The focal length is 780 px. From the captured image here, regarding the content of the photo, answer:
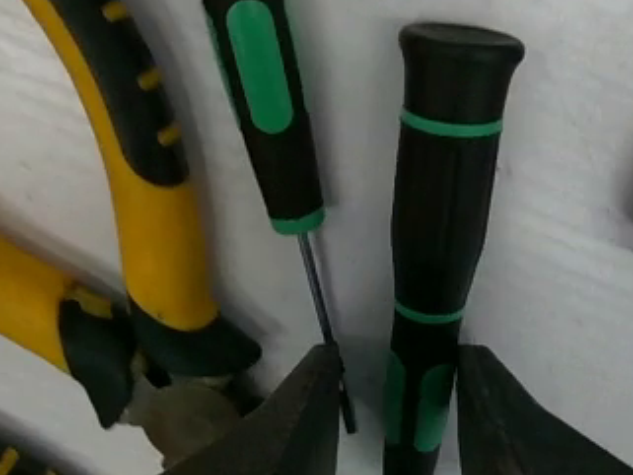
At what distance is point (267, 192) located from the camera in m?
0.131

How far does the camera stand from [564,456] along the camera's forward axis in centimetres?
8.6

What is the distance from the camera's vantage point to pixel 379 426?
0.520ft

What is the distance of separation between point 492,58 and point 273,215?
45mm

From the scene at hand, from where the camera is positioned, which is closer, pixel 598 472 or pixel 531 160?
pixel 598 472

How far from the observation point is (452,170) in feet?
0.394

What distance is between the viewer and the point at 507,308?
14.6cm

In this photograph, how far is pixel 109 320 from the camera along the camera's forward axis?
0.142 metres

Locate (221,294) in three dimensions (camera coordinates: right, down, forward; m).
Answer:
(-0.017, 0.011, 0.147)

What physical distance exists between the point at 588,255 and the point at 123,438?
10.0 centimetres

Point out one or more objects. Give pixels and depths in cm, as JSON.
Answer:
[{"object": "green-and-black screwdriver", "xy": [434, 241], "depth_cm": 12.6}]

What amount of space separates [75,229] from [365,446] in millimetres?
71

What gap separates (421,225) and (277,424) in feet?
0.137

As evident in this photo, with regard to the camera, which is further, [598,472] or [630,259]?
[630,259]

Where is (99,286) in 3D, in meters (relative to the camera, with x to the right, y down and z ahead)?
(-0.039, 0.009, 0.148)

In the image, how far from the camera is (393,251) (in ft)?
0.436

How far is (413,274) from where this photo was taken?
0.131 meters

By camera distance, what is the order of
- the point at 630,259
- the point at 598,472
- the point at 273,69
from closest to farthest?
the point at 598,472
the point at 273,69
the point at 630,259
